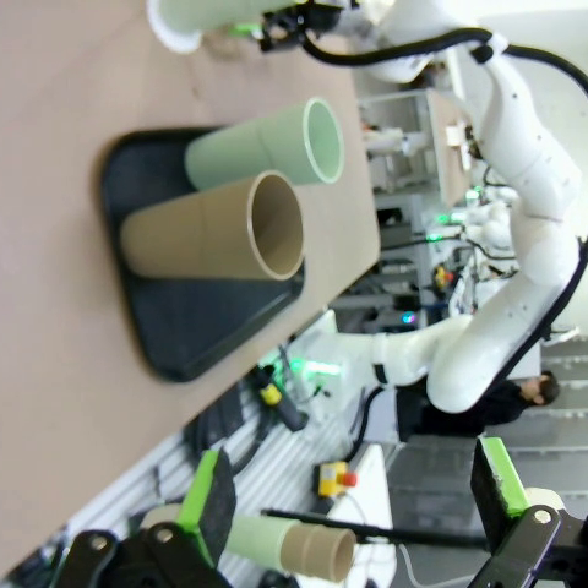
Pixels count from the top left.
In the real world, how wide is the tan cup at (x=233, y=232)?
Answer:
About 71 mm, judging by the image.
